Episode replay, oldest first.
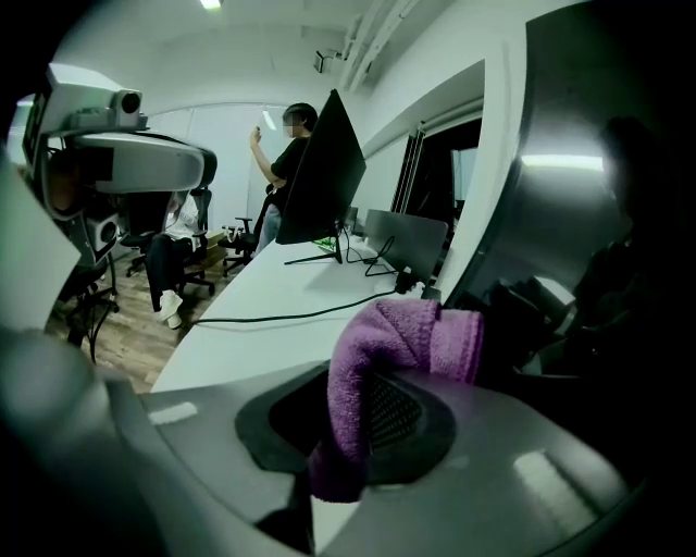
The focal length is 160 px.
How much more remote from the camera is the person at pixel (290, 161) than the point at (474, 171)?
43.9 centimeters
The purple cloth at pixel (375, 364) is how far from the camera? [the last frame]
8.6 centimeters
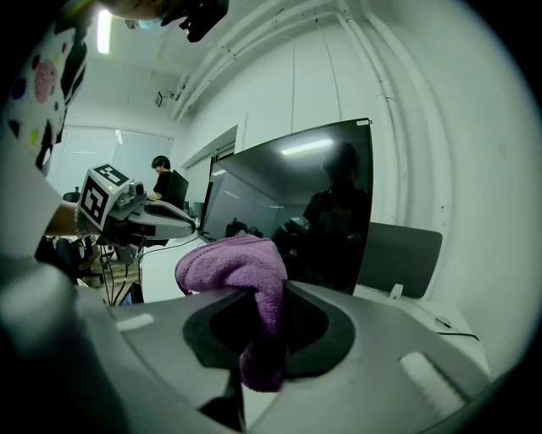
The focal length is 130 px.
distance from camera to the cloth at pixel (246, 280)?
9.5 centimeters
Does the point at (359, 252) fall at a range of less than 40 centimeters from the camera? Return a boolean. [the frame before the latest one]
False
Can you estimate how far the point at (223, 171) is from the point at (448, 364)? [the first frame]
308.0 centimeters
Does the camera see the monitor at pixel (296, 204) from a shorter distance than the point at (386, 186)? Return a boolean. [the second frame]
True
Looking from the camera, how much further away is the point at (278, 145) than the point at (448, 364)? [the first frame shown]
187.2 centimeters
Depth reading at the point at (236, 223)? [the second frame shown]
38.1 centimeters
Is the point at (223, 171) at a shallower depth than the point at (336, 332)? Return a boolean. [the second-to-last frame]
False
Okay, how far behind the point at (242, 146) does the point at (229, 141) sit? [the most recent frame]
37.7 centimeters
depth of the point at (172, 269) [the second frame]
43.7 centimeters
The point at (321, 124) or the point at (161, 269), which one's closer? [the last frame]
The point at (161, 269)
